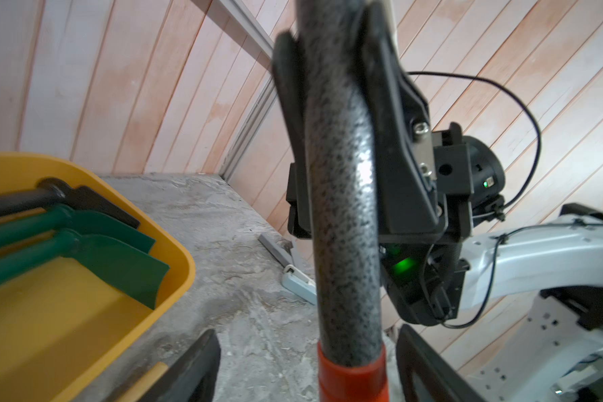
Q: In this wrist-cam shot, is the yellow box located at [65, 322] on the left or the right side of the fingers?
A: left
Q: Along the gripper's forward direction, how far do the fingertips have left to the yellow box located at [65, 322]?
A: 9.3 centimeters
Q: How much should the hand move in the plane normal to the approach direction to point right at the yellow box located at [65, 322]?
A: left 24.6 centimeters; down 11.3 centimeters
